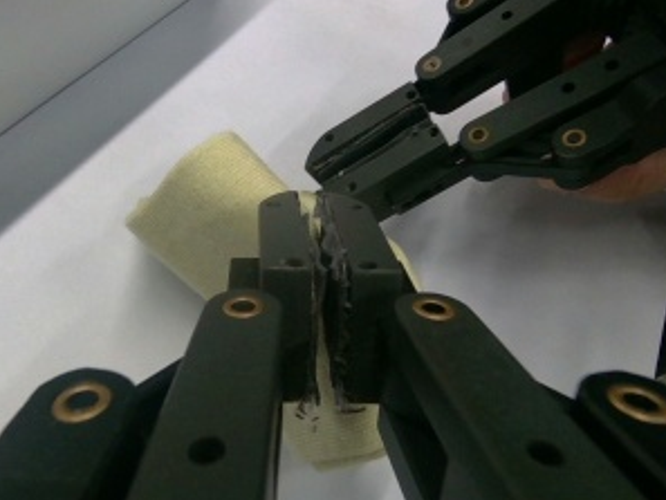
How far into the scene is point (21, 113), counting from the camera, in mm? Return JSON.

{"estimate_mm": 159}

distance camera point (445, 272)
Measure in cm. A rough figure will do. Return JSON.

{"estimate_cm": 19}

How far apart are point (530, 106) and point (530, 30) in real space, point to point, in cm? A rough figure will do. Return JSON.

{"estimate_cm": 3}

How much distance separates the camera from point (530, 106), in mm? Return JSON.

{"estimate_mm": 134}

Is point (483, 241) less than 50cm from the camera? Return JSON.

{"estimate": true}

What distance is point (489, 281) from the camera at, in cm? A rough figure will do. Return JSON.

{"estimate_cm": 19}

